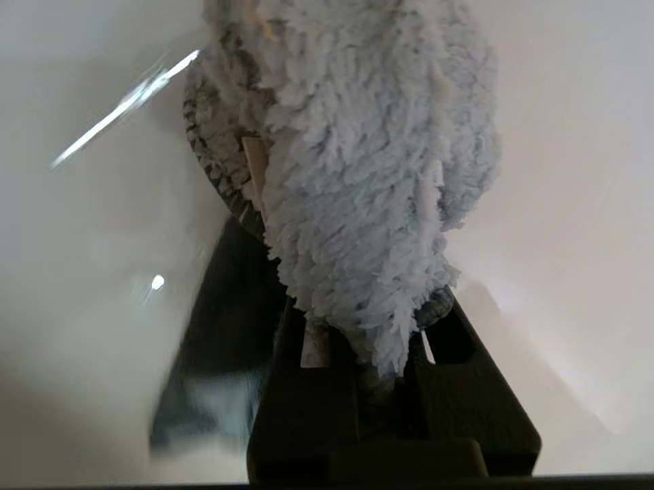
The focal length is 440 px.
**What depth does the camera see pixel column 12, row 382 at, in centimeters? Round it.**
approximately 14 centimeters

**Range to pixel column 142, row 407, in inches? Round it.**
approximately 6 inches

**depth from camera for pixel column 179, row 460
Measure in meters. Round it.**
approximately 0.16 meters

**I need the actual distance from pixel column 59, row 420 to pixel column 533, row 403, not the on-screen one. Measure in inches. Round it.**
approximately 7 inches

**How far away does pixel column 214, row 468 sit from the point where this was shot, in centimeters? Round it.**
approximately 16 centimeters

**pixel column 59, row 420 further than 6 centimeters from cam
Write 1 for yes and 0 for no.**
1

